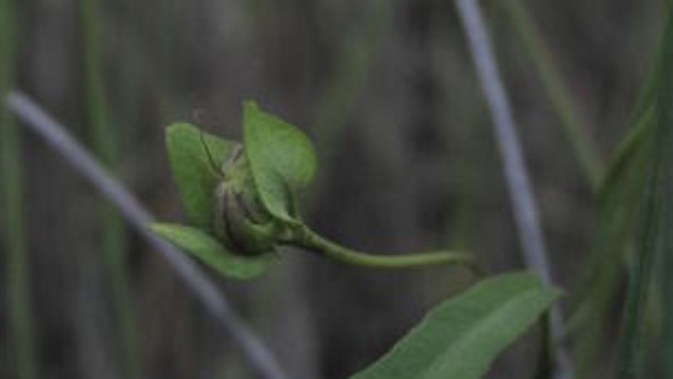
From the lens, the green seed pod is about 16 centimeters away.
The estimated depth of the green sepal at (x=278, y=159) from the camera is 16 centimeters.
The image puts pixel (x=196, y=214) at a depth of 17 centimeters.
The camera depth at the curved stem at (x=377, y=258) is 16 centimeters.
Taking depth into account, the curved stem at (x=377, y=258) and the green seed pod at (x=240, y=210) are 1 centimeter apart.
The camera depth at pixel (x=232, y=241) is 16 centimeters.
